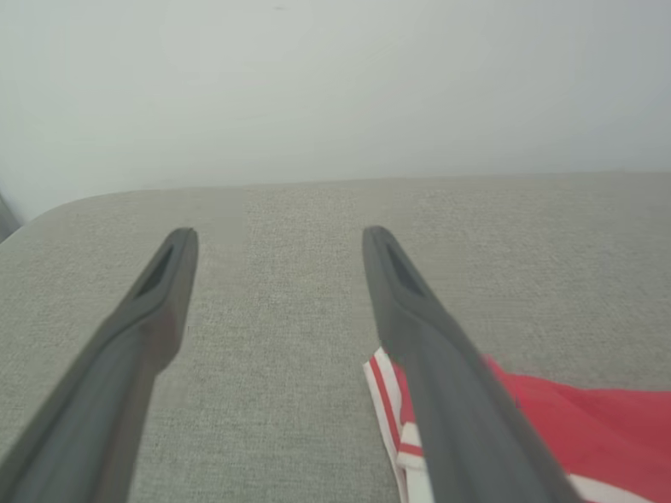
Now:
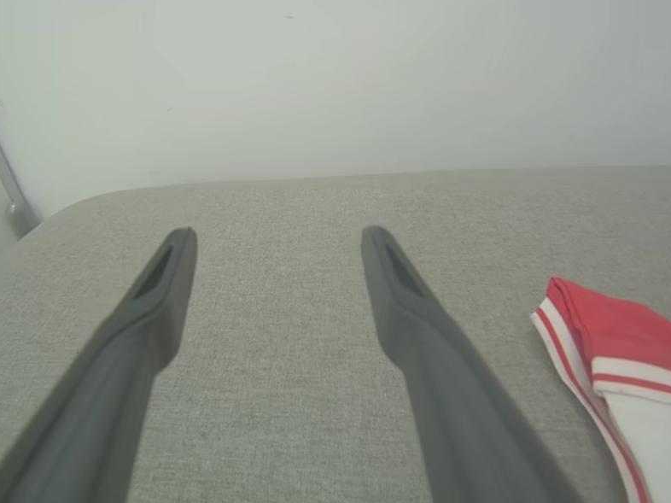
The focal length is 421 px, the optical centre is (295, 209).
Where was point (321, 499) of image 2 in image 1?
out of view
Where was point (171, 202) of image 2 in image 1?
[157, 208]
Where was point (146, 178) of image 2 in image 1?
[131, 175]
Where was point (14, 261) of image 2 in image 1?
out of view
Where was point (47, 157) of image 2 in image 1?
[25, 154]
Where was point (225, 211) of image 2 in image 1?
[216, 219]
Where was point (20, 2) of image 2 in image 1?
out of view
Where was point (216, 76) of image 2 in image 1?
[204, 68]
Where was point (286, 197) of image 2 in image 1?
[282, 203]
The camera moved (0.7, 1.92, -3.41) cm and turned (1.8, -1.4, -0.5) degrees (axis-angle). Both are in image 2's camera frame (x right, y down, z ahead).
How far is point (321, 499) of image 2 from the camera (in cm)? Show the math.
In image 1: out of view, so can't triangulate
Estimated depth ≈ 18.8 cm
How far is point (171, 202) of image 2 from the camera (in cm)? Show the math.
In image 1: (157, 208)
Lens distortion: small
Without the rotation = (157, 208) rotated by (-1.8, 1.4, 0.5) degrees = (168, 220)
Parallax in y = 220 − 202 = 18 px
Pixels from centre = 220 − 209 = 11 px
Depth = (focal length × move down − pixels from centre × move ahead) ÷ parallax = (421 × 1.92 − 11 × (-3.41)) ÷ 18 = (808.32 − (-37.51)) ÷ 18 = 845.83 ÷ 18 = 47.0 cm
